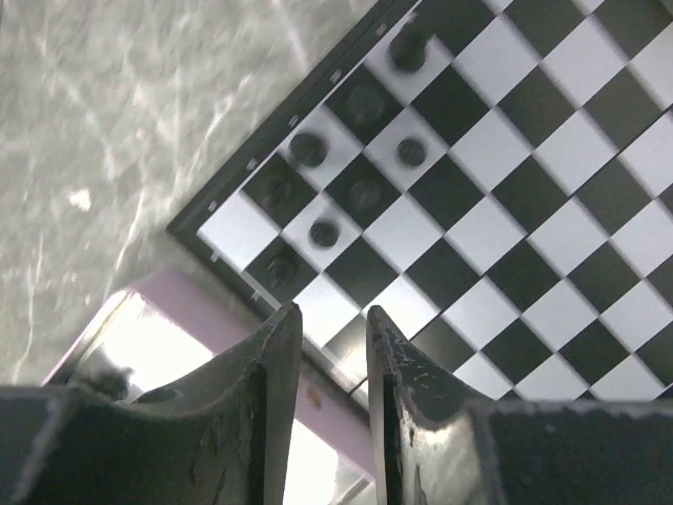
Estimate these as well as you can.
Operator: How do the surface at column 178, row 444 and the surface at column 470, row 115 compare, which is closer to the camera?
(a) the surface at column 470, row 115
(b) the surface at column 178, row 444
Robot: b
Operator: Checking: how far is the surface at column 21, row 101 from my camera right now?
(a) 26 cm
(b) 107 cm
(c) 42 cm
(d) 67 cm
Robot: a
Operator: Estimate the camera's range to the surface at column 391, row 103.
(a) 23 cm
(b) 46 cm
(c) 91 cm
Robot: a
